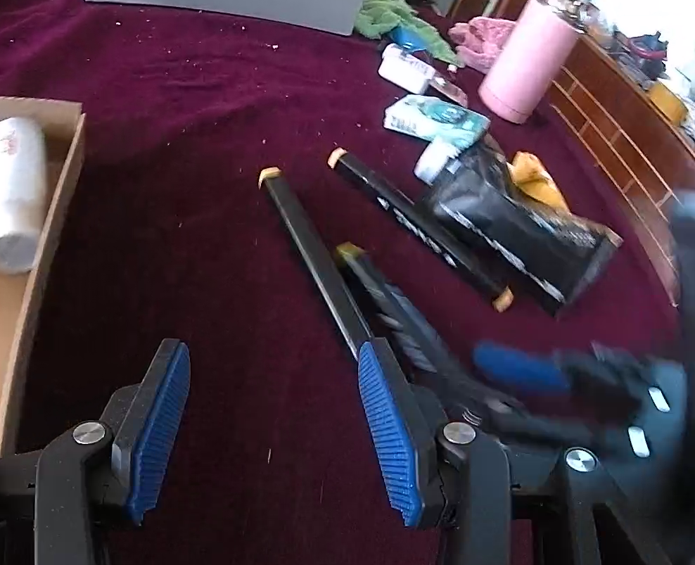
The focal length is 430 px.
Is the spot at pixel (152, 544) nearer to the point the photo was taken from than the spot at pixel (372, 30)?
Yep
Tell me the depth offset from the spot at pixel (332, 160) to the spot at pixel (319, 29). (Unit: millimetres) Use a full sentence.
The camera's distance to the spot at pixel (319, 29) is greater than its distance to the spot at pixel (332, 160) by 124 millimeters.
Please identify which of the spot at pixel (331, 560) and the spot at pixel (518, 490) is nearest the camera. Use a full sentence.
Checking the spot at pixel (331, 560) against the spot at pixel (518, 490), the one with less depth is the spot at pixel (518, 490).
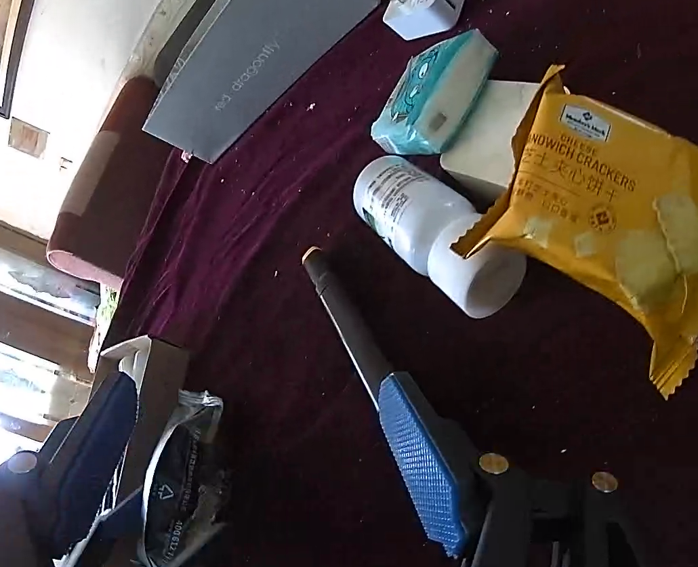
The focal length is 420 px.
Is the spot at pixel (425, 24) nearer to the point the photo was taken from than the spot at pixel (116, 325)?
Yep
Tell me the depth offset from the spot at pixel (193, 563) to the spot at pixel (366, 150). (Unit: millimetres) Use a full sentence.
The camera's distance to the spot at pixel (366, 150) is greater than its distance to the spot at pixel (193, 563) by 94 millimeters.
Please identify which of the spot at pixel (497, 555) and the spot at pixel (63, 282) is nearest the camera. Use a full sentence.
Checking the spot at pixel (497, 555) against the spot at pixel (63, 282), the one with less depth is the spot at pixel (497, 555).
